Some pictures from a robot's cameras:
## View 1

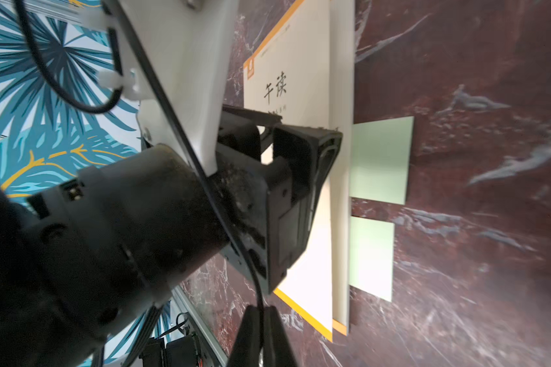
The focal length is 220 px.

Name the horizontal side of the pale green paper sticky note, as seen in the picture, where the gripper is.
left
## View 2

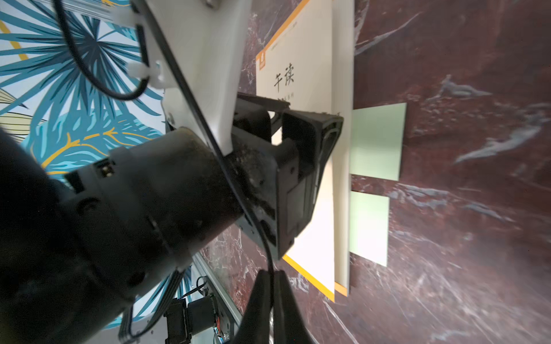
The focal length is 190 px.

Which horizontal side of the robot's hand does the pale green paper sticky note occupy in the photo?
right
